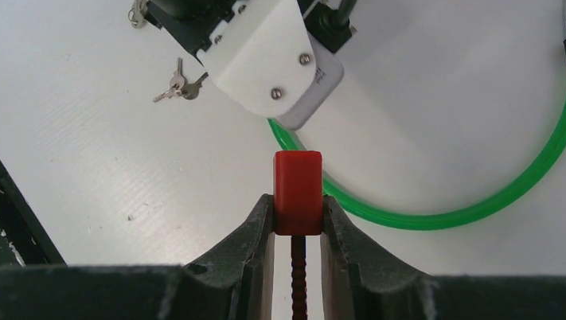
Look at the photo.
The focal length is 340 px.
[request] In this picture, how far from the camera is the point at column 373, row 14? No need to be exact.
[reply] 12 inches.
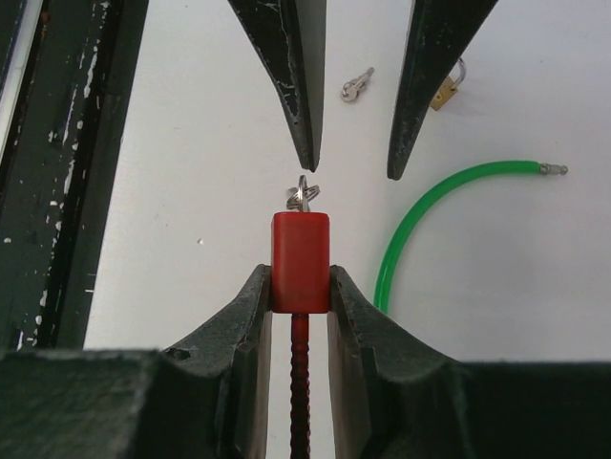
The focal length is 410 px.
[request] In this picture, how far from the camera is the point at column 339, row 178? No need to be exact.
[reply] 14 inches.
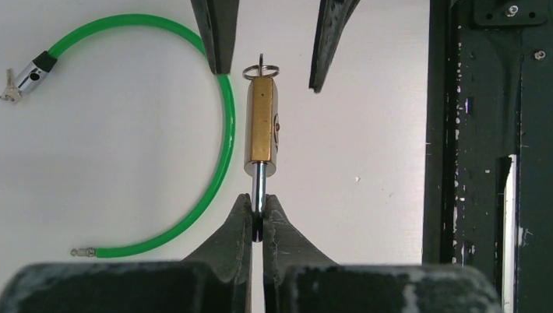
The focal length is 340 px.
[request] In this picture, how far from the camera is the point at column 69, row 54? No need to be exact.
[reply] 16 inches.
